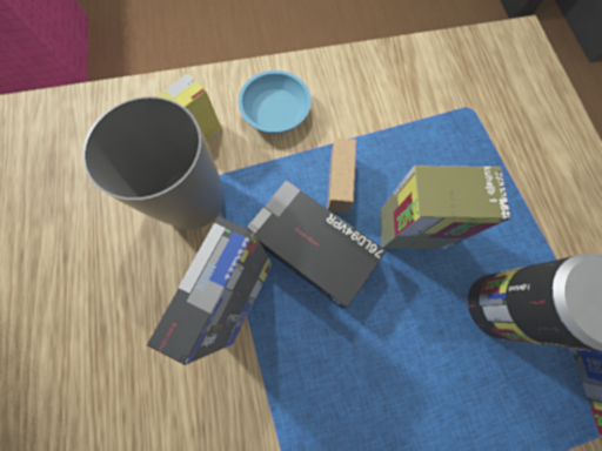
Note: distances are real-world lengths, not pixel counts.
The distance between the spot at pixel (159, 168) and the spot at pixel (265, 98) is 15.6cm.
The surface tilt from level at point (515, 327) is 90 deg.
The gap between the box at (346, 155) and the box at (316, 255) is 1.0cm.
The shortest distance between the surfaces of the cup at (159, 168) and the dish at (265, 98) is 6.7cm.
